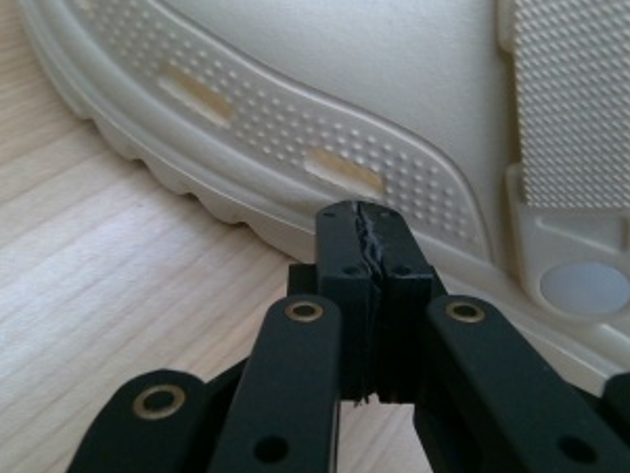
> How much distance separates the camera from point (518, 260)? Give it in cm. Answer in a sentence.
Point (518, 260) sits 10.1 centimeters from the camera.
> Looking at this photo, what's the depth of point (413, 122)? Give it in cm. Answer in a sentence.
From the lens, point (413, 122) is about 9.6 centimeters away.
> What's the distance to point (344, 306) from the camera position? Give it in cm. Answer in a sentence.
The z-distance from the camera to point (344, 306) is 8.0 centimeters.
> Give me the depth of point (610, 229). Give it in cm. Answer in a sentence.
The distance from the camera to point (610, 229) is 9.0 centimeters.
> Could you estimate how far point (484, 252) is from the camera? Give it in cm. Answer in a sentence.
The camera is separated from point (484, 252) by 10.4 centimeters.
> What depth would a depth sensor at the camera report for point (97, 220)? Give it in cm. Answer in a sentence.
In camera coordinates, point (97, 220) has a depth of 11.6 centimeters.
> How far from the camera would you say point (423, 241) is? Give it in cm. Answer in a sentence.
Point (423, 241) is at a depth of 10.5 centimeters.
